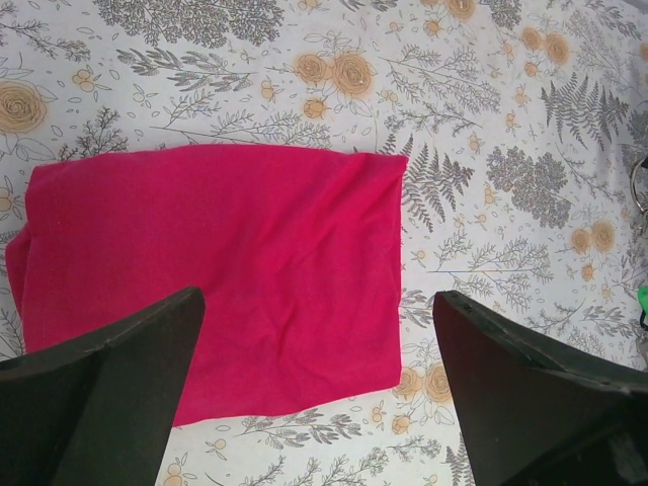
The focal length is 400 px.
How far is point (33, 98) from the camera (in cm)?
28.6
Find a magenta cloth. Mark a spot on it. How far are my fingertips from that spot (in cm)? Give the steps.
Where the fingertips would meet: pixel (316, 297), depth ≈ 14.9 cm
Magenta cloth: pixel (213, 272), depth ≈ 29.7 cm
Forward = object depth − fingertip depth = 29.7 − 14.9 = 14.8 cm
Right of the fingertips ≈ -8.2 cm
Down from the fingertips ≈ 0.0 cm
Straight-line distance = √(forward² + right² + down²) = √(14.8² + (-8.2)² + 0.0²) = 16.9 cm
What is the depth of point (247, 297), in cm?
30.7
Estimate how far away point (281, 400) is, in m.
0.31
